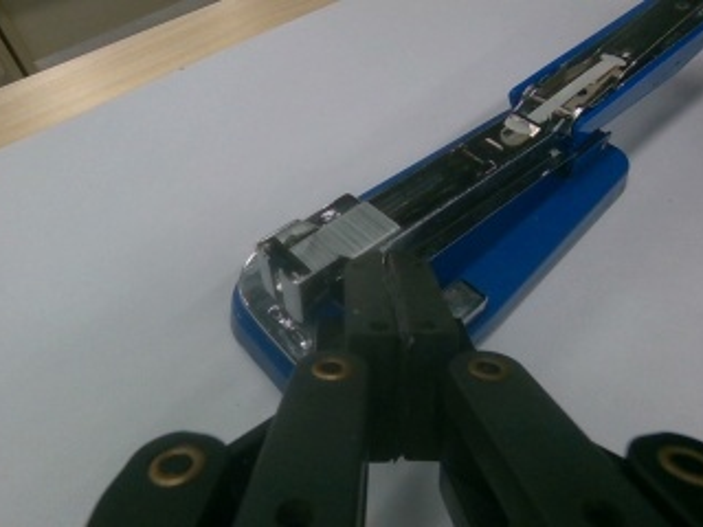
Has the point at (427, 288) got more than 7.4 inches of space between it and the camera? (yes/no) no
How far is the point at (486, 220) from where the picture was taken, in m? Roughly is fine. Approximately 0.13 metres.
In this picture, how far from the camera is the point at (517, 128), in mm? Maybe 135 millimetres.
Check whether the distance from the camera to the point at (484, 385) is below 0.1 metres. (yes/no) yes
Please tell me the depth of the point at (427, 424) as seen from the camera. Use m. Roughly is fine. I'd say 0.08 metres.
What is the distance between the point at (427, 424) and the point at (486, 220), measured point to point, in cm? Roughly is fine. Around 7 centimetres, point to point.
